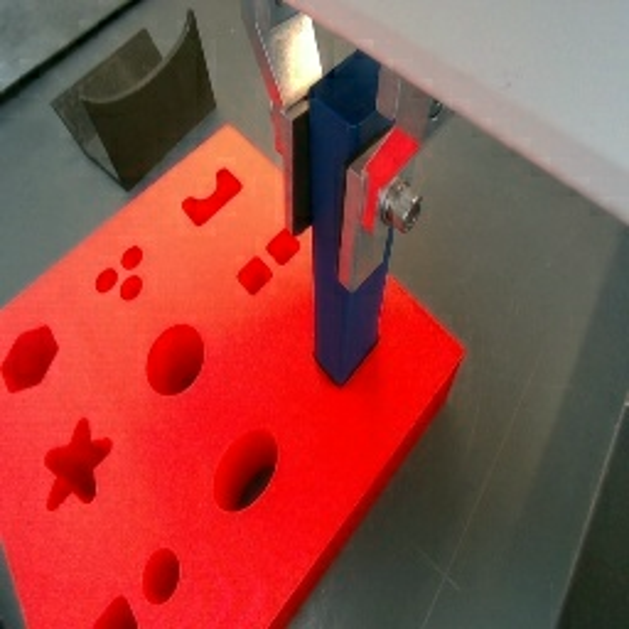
Q1. How far away from the viewer does point [175, 487] sit (centimetres)?
A1. 19.8 cm

Q2. In the actual world, point [79, 249] is how far from point [175, 487] (centimetres)?
A2. 15.8 cm

Q3. How far away from the viewer does point [47, 106] sit (centimetres)?
A3. 43.8 cm

